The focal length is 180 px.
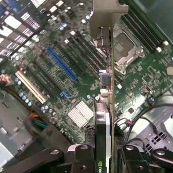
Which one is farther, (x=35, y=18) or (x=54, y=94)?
(x=54, y=94)

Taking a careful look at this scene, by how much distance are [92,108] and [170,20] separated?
9.30 inches

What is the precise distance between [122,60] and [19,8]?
0.220m

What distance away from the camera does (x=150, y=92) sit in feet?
1.235

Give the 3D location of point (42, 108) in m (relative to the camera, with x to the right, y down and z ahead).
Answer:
(-0.093, 0.047, 0.384)

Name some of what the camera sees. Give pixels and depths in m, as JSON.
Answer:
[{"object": "processor socket", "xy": [126, 47], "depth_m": 0.378}, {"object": "gpu", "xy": [103, 124], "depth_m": 0.135}, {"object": "bracket", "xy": [106, 9], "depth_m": 0.120}, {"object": "motherboard", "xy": [149, 74], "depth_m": 0.383}]

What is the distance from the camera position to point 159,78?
1.257ft

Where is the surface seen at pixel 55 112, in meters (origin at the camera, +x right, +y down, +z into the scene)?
(-0.067, 0.056, 0.392)

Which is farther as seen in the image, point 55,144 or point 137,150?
point 55,144

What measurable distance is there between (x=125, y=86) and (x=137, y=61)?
0.060 meters

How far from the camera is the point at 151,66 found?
38.2 centimetres

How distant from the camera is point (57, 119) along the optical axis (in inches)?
15.47

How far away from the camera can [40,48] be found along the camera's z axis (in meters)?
0.385

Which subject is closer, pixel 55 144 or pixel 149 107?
pixel 55 144

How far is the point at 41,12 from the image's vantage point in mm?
357

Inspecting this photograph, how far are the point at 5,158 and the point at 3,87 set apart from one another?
0.165 meters

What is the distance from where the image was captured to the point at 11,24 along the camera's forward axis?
292 millimetres

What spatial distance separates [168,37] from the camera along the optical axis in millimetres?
369
